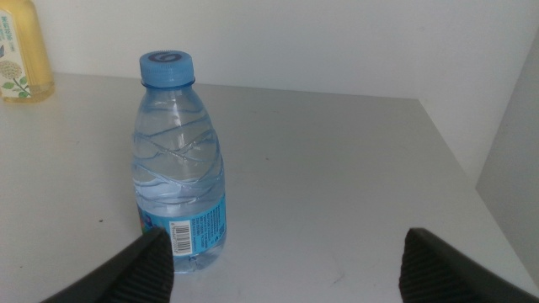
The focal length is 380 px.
### By how much should the gripper move forward to bring its tips level with the bottle seen at (177, 167)? I need it in centimeters. Digits only.
12.4

### Forward gap along the gripper's pointing direction between gripper tips and the blue cap seen at (167, 72)? I need it in centimeters. Digits only.
11.6

### Align with the blue cap seen at (167, 72): left or right?
left

### Is the bottle seen at (177, 167) left or right of the gripper, and by how much? I need it in centimeters. Digits only. Use signs: + is right.
-6.5

### As viewed from the wrist camera, by how much is the blue cap seen at (167, 72) above or below the gripper's line? I need it in centimeters. Digits only. Count down as positive.
-4.0

